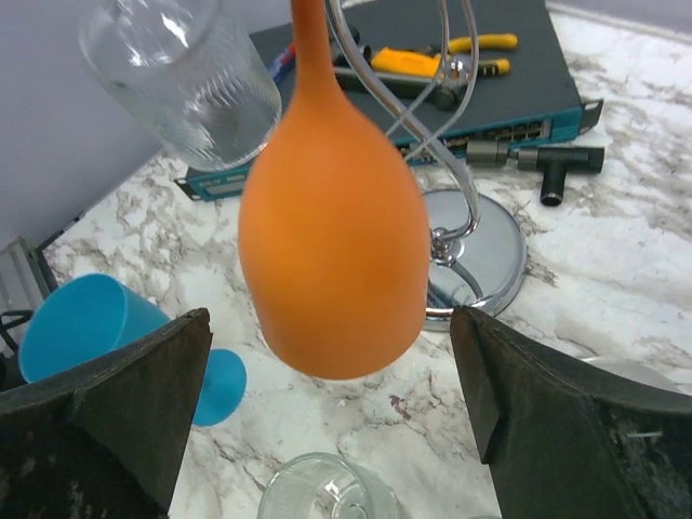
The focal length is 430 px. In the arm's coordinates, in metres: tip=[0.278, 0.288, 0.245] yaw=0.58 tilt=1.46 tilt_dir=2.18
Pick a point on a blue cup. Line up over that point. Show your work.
Blue cup: pixel (92, 316)
Spot straight below the gripper: (332, 318)
Gap right in the picture: about -0.223 m
Gap up in the picture: about 0.077 m
Picture right, in the arm's axes = (cos(yaw), sin(yaw)) = (cos(0.58), sin(0.58)) = (0.836, 0.548)
Picture up, in the arm's axes = (-sin(yaw), cos(yaw)) = (-0.548, 0.836)
Move = gap right * picture right + gap up * picture up = -0.223 * (0.836, 0.548) + 0.077 * (-0.548, 0.836) = (-0.229, -0.058) m
Goal = tip + move = (0.278, 0.288) + (-0.229, -0.058) = (0.049, 0.230) m
Length of the move = sqrt((-0.229)^2 + (-0.058)^2) = 0.236 m
Lined up before the move (within 0.02 m)? 0.236 >= 0.02, so no
